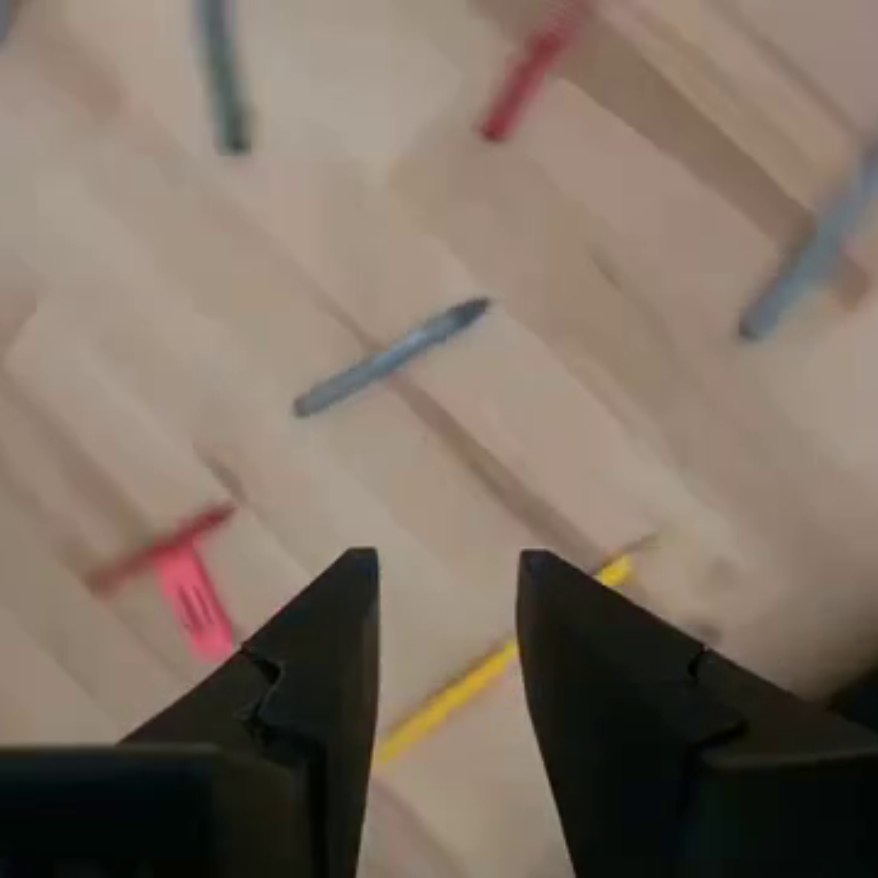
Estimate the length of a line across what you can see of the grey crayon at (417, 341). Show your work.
Physical size ≈ 8.9 cm
Edge pixels: (297, 412), (488, 300)
Size in pixels = √((488 - 297)² + (412 - 300)²) = 221 px
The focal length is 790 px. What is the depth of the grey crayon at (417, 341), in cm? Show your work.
Distance from the camera = focal length × physical size / size in pixels = 790 × 8.9 / 221 = 31.8 cm
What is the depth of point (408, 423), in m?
0.316
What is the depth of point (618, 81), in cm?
27.1
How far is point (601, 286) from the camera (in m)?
0.286
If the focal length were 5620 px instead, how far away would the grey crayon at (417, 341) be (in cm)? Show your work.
Distance from the camera = focal length × physical size / size in pixels = 5620 × 8.9 / 221 = 226.3 cm
